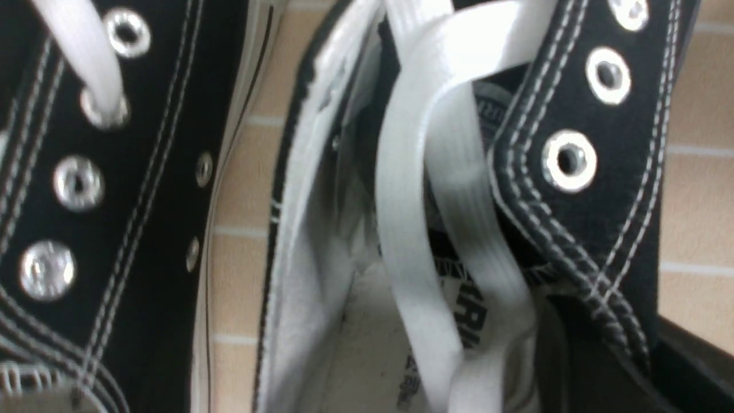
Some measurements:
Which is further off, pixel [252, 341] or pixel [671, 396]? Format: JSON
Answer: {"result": "pixel [252, 341]"}
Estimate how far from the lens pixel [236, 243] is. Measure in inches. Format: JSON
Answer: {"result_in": 7.6}
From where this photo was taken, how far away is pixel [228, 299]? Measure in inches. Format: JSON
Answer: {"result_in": 7.7}
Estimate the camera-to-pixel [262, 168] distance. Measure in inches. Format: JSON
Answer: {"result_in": 7.5}
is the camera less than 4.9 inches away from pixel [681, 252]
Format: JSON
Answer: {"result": false}
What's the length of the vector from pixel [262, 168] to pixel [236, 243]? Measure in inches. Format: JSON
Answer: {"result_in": 1.2}
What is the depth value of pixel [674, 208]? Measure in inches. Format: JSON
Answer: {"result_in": 7.0}
